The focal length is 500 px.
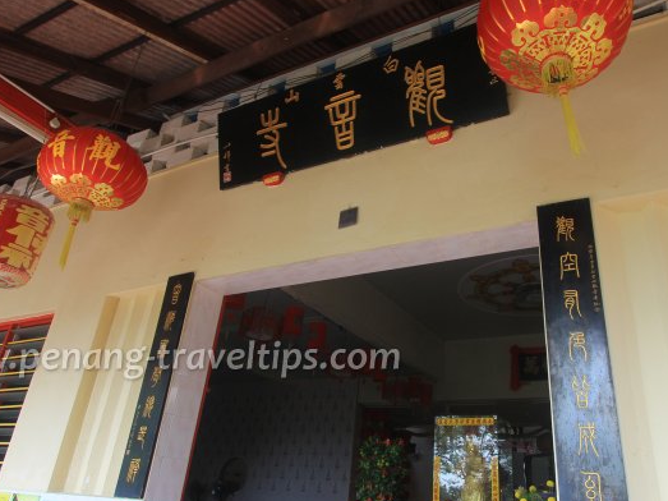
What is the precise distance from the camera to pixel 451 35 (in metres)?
2.58

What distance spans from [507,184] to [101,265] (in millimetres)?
3034

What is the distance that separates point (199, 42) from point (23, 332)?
267cm

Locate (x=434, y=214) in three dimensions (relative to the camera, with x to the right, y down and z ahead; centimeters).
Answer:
(51, -18, 243)

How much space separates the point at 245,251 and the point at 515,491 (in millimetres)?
2113

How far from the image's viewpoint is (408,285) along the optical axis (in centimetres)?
568

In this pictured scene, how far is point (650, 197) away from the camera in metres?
1.88

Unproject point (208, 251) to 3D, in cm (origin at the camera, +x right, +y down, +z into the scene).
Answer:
(-78, 1, 332)

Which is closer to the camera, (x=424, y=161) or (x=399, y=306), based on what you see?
(x=424, y=161)

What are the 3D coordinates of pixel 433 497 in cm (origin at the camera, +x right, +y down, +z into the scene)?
(67, 165, 321)

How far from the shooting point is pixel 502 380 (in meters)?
6.74

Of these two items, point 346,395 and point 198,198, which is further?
point 346,395

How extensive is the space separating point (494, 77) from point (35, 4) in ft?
9.14

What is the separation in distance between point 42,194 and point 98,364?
2181 mm

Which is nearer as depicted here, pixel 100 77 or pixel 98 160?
pixel 98 160

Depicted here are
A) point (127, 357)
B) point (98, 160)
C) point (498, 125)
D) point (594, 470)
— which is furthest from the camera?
point (127, 357)

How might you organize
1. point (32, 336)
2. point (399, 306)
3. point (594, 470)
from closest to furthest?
point (594, 470) → point (32, 336) → point (399, 306)

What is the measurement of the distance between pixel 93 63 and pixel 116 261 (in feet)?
4.60

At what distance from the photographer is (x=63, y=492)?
10.2 feet

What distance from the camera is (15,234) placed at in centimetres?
337

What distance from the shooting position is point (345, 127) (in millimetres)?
2943

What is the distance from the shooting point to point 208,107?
3.98 meters

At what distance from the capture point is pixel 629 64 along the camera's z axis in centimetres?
217
